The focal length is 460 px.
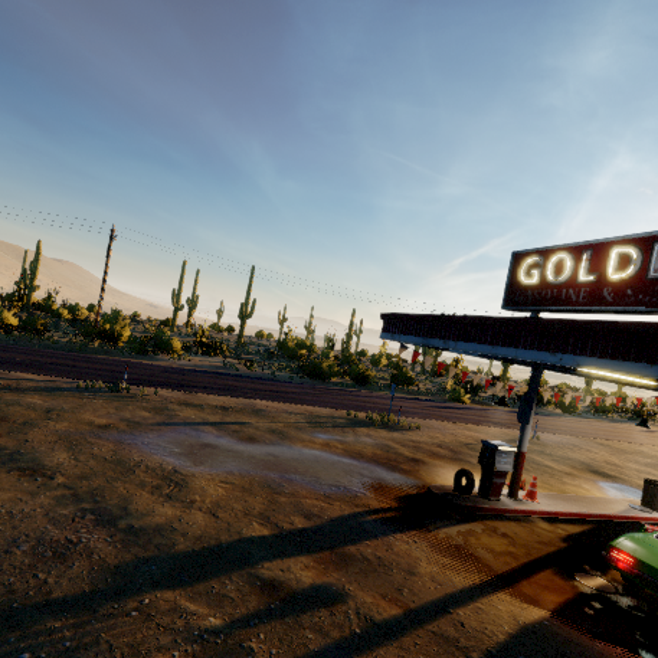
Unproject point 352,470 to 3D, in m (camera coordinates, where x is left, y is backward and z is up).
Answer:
(-0.65, -13.56, -4.22)

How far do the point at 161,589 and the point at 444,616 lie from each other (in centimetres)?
411

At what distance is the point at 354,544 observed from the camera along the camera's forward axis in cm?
858

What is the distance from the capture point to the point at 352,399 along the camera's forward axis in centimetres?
2715

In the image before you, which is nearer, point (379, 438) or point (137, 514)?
point (137, 514)

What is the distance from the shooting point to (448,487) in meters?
13.1

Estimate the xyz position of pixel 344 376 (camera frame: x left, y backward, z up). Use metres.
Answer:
(-1.25, -39.59, -4.20)

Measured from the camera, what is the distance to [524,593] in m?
8.05

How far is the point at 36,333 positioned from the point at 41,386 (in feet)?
50.5

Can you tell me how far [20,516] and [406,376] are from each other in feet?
111

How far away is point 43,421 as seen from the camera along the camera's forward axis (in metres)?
12.4

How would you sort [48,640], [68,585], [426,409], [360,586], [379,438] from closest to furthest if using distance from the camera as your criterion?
[48,640], [68,585], [360,586], [379,438], [426,409]

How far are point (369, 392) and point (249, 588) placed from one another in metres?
26.6

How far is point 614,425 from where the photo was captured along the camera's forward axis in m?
40.5

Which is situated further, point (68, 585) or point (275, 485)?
point (275, 485)

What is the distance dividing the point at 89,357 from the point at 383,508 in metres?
20.8

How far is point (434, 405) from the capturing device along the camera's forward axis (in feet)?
104

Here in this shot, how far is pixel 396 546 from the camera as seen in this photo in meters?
8.89

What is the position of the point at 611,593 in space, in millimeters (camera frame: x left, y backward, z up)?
(-5235, -8754, -4971)

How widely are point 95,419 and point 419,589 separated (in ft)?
34.8

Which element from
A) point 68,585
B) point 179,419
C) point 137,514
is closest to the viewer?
point 68,585

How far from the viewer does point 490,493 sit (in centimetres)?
1266

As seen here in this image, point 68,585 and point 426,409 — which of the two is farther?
point 426,409
